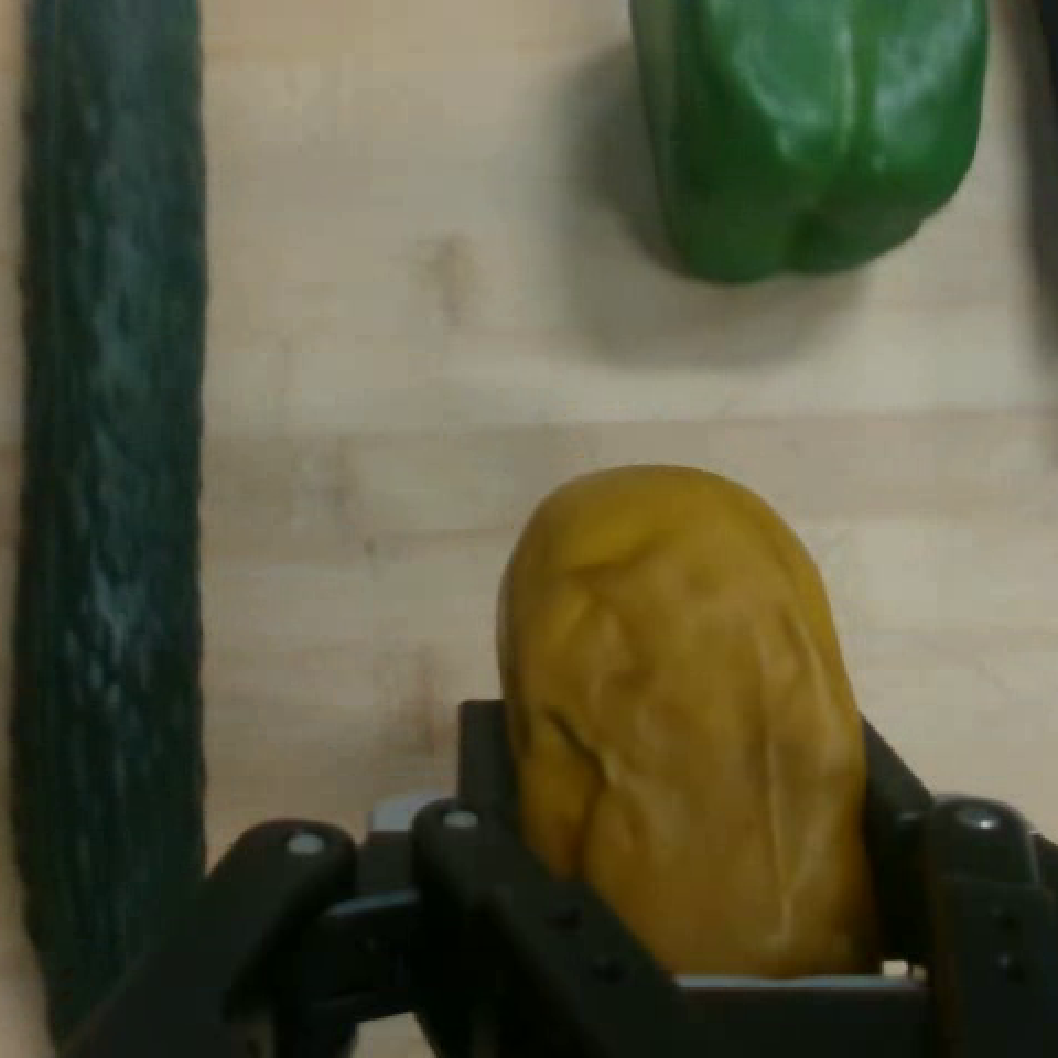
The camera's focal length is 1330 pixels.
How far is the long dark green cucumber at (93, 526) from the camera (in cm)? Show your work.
Physical size ≈ 3.4 cm
Edge pixels: (21, 526), (200, 527)
Apparent size = sqrt((200 - 21)^2 + (527 - 526)^2) = 179 px
Distance from the camera = focal length * physical size / apparent size = 1330 * 3.4 / 179 = 25.3 cm
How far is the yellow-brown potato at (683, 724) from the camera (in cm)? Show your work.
Physical size ≈ 4.0 cm
Edge pixels: (511, 737), (858, 711)
Apparent size = sqrt((858 - 511)^2 + (737 - 711)^2) = 348 px
Distance from the camera = focal length * physical size / apparent size = 1330 * 4.0 / 348 = 15.3 cm
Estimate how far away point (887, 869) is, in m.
0.14
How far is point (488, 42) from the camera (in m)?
0.32
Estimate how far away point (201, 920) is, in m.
0.12
